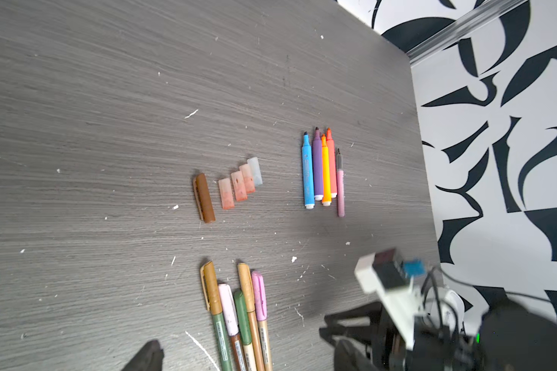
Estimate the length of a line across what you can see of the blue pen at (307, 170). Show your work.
Real size ~ 12.3 cm
Endpoints: (305, 132), (310, 208)
Apparent size = sqrt((310 - 305)**2 + (208 - 132)**2) = 76 px
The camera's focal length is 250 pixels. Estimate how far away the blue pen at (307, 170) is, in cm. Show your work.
Distance = focal length * real size / apparent size = 250 * 12.3 / 76 = 40.5 cm
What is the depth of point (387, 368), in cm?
27.9
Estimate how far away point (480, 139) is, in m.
0.655
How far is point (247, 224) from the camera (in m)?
0.351
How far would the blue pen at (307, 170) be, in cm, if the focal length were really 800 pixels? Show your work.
Distance = focal length * real size / apparent size = 800 * 12.3 / 76 = 129.5 cm
